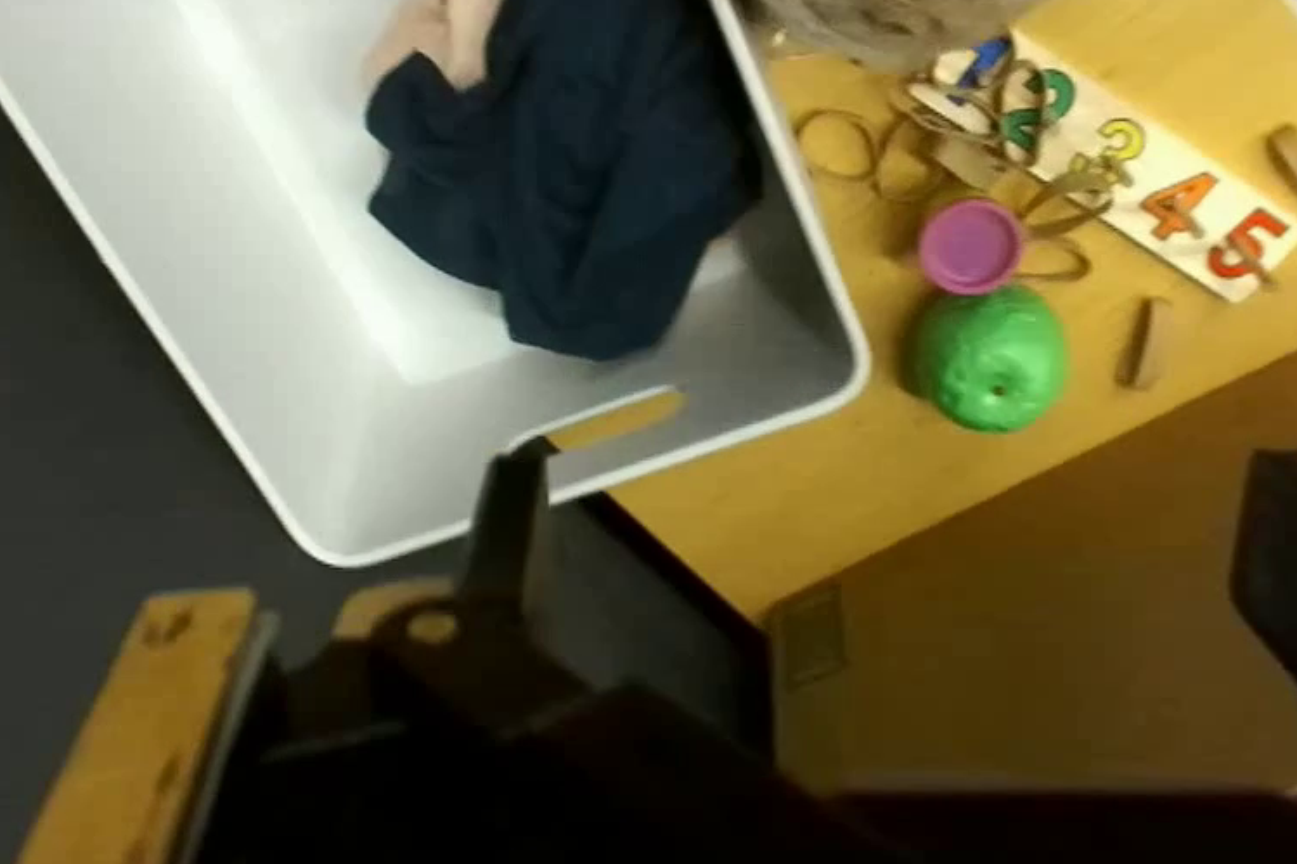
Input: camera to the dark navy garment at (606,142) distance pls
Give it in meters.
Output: 0.529 meters.
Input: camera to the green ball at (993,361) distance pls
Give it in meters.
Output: 0.641 meters.
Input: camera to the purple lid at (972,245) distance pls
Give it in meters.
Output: 0.631 meters.
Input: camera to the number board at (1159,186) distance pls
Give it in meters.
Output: 0.656 meters.
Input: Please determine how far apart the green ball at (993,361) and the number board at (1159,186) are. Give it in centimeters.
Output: 12.8 centimeters.
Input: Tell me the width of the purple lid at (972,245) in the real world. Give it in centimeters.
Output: 5.2 centimeters.
